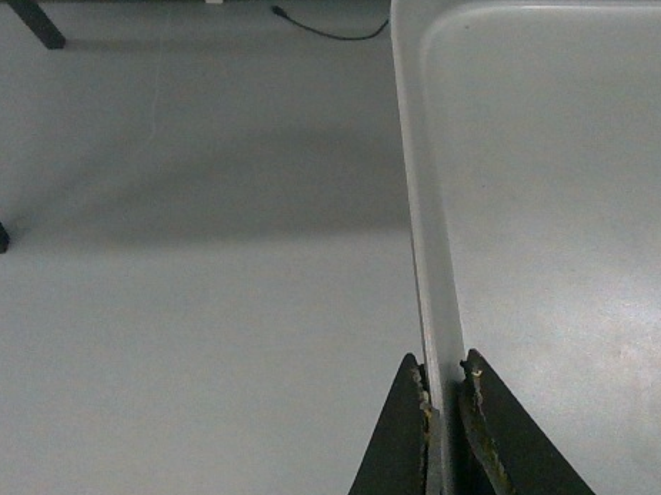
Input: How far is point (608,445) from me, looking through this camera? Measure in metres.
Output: 0.097
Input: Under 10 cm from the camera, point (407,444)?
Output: yes
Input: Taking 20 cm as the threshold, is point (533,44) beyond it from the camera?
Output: no
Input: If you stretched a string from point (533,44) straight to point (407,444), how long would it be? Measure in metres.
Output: 0.112
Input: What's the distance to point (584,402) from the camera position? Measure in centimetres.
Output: 9.9
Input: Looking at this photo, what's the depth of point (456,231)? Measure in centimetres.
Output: 11.7
